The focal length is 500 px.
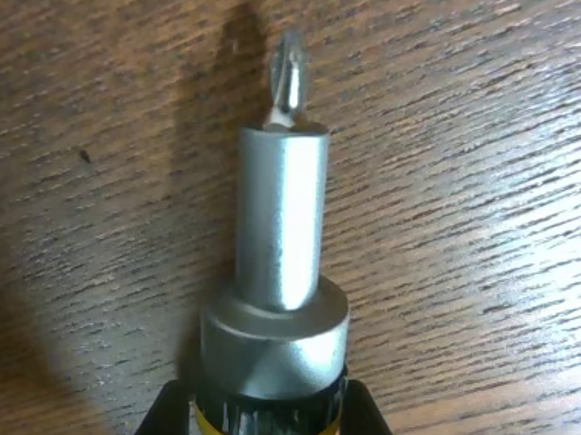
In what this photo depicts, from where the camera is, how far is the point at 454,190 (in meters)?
0.082

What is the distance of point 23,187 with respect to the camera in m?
0.077

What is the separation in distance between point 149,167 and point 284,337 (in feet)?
0.110

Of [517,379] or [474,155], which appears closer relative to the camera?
[474,155]

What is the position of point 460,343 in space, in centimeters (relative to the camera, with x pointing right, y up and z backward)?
(3.3, -2.5, -9.8)

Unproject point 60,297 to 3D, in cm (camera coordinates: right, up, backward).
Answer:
(-4.2, -1.5, -8.8)

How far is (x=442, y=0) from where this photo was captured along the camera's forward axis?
69 millimetres

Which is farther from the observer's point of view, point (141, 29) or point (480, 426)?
point (480, 426)

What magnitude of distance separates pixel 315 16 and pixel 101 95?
33 millimetres

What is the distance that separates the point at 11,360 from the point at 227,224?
0.175 feet

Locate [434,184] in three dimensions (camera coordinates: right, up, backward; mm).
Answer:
(23, 5, -82)

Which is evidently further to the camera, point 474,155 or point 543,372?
point 543,372

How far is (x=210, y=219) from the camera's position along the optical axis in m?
0.082

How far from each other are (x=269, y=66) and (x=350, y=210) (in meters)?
0.027

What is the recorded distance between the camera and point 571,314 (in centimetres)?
9.6

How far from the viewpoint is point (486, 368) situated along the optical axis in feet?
0.333

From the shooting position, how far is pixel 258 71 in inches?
2.81

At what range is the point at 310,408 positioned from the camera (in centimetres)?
7.3

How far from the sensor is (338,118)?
76 mm

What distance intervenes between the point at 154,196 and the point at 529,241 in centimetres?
6.4
